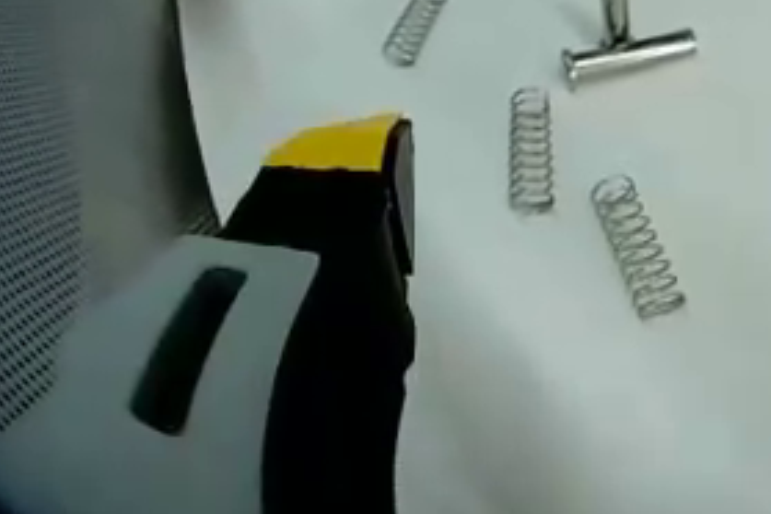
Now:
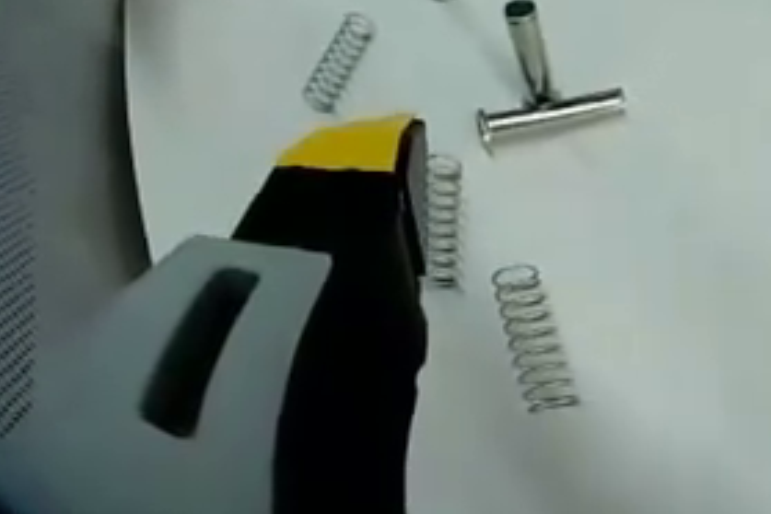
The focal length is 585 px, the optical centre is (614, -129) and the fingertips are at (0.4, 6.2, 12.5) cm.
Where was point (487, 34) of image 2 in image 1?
out of view
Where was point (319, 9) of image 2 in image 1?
out of view
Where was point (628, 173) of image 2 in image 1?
[704, 101]
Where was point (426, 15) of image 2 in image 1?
out of view
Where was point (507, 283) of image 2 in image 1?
[604, 198]
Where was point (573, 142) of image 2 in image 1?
[652, 78]
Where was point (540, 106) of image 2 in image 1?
[617, 46]
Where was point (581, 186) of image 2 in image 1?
[663, 114]
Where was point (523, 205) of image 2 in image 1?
[610, 134]
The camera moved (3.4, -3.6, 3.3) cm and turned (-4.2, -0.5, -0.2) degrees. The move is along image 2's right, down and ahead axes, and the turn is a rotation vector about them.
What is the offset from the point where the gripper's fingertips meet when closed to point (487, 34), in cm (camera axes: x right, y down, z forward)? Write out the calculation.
Match in image 1: out of view, so can't triangulate
Depth by eye ~ 26.6 cm
Right of the camera ~ -6.0 cm
Down from the camera ~ 7.8 cm
From the fingertips = (right, down, depth) - fingertips = (-6.0, 7.8, 26.6) - (0.4, 6.2, 12.5) = (-6.4, 1.6, 14.1) cm
If I closed now, would that point be between the fingertips? no
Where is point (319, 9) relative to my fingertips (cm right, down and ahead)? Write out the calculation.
Match in image 1: out of view, so can't triangulate
Depth by eye ~ 28.2 cm
Right of the camera ~ -16.0 cm
Down from the camera ~ 7.5 cm
From the fingertips = (right, down, depth) - fingertips = (-16.0, 7.5, 28.2) - (0.4, 6.2, 12.5) = (-16.4, 1.3, 15.7) cm
If I closed now, would that point be between the fingertips? no
